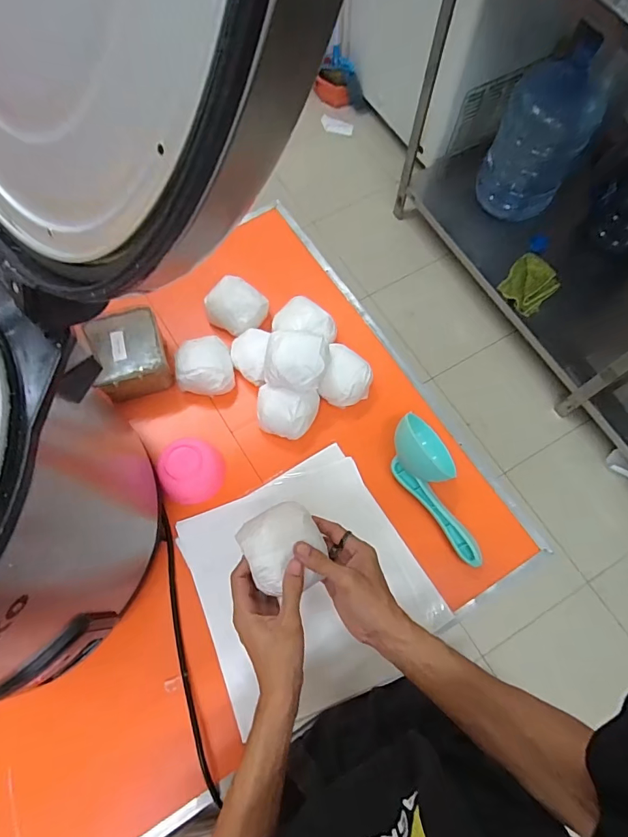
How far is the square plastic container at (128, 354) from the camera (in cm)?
62.6
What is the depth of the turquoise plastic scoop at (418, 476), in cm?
55.8
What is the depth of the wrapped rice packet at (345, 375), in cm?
61.4
